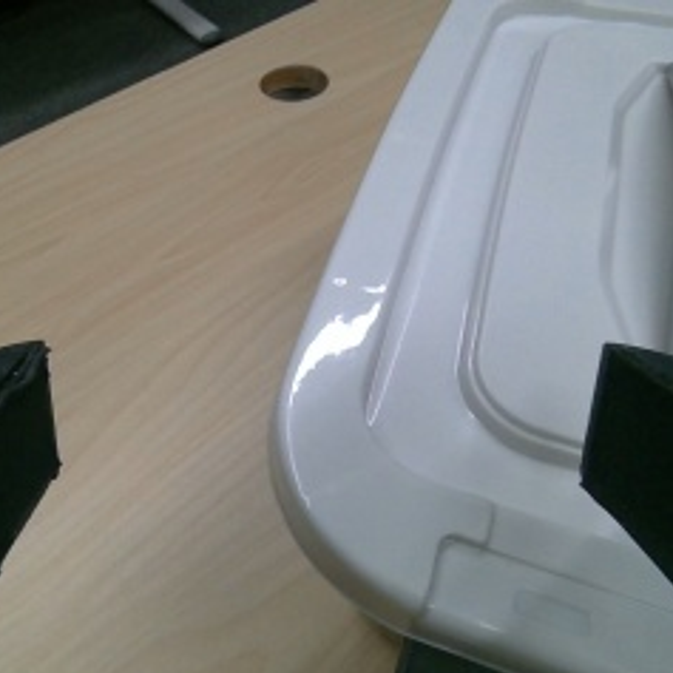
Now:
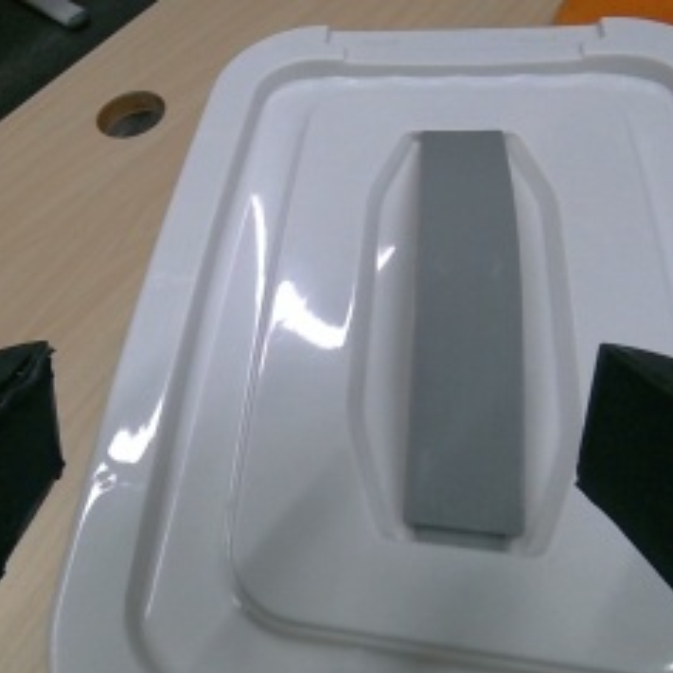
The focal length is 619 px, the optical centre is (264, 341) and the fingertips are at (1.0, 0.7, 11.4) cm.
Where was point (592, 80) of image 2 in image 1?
out of view
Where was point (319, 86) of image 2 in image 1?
[553, 22]
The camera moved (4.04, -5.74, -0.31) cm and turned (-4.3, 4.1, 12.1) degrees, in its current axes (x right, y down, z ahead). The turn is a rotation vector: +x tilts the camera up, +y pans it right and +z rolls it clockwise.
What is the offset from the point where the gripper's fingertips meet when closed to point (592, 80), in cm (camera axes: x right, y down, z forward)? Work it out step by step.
Same point in image 1: out of view, so can't triangulate
Estimated depth ≈ 20.4 cm
Right of the camera = (x - centre x) · depth / focal length = (592 - 264) · 20.4 / 619 = 10.8 cm
Down from the camera = (y - centre y) · depth / focal length = (80 - 341) · 20.4 / 619 = -8.6 cm
Offset = (right, down, depth) - fingertips = (10.8, -8.6, 20.4) - (1.0, 0.7, 11.4) = (9.8, -9.3, 9.0) cm
Is that point where the fingertips would close? no
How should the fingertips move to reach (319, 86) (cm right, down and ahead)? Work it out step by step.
Same point in image 1: (553, 22)
Lens distortion: small
Without the rotation = (553, 22) rotated by (4.3, -4.1, -12.1) degrees = (434, -80)
Shift in y = -80 - 86 = -166 px
Pixels from centre = -80 - 341 = -421 px
Depth = (focal length · move down - pixels from centre · move ahead) / shift = (619 · (-5.74) - (-421) · (-0.31)) / (-166) = (-3553.06 - 130.51) / (-166) = -3683.57 / (-166) = 22.2 cm
Right of the camera = (x - centre x) · depth / focal length = (319 - 264) · 22.2 / 619 = 2.0 cm
Down from the camera = (y - centre y) · depth / focal length = (86 - 341) · 22.2 / 619 = -9.1 cm
Offset = (right, down, depth) - fingertips = (2.0, -9.1, 22.2) - (1.0, 0.7, 11.4) = (1.0, -9.8, 10.8) cm
Is that point where the fingertips would close? no
